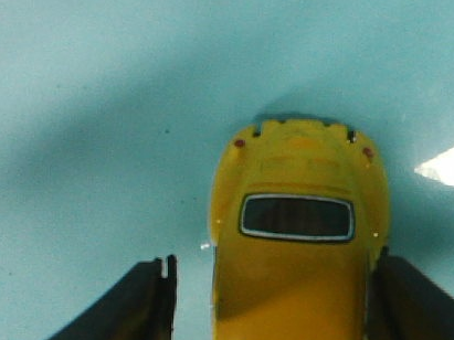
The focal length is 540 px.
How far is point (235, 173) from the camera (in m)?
0.144
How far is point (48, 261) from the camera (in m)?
0.169
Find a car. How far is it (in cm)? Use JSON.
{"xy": [299, 204], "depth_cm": 12.6}
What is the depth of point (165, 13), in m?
0.153
